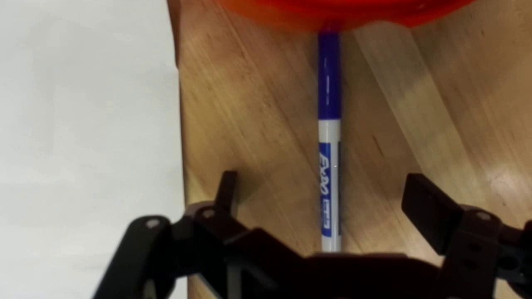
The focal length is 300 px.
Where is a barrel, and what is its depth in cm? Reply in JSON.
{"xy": [335, 183], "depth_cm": 15.9}
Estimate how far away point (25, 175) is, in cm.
15.6
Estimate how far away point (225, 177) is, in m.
0.145
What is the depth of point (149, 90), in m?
0.154
